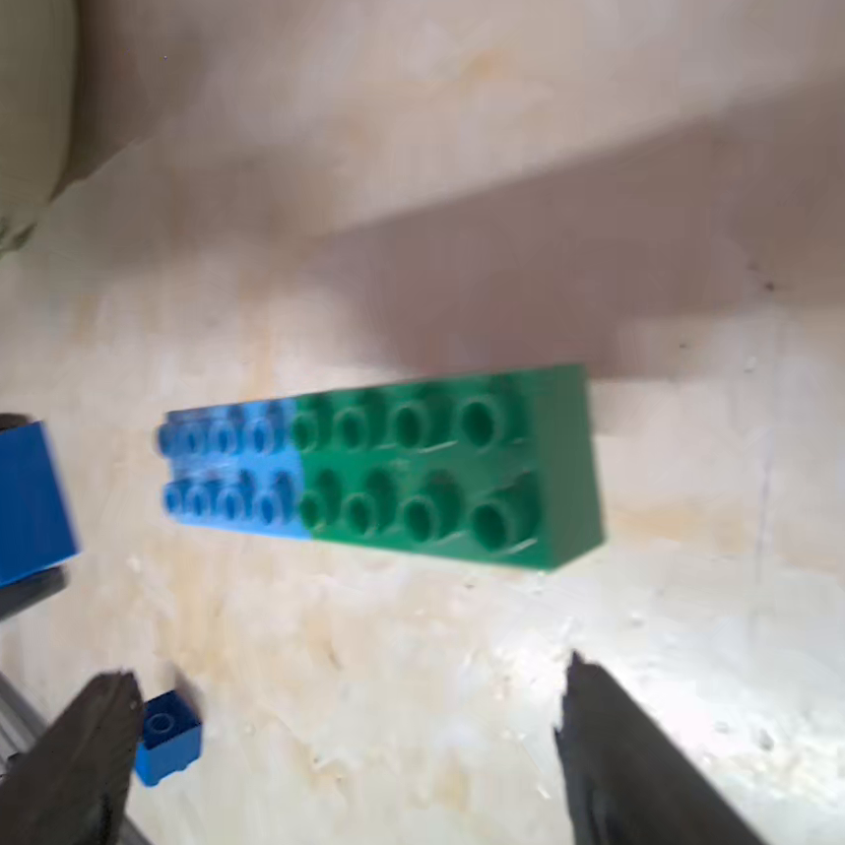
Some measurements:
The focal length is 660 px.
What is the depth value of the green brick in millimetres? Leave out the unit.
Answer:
122
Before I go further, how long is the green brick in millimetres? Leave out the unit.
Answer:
62
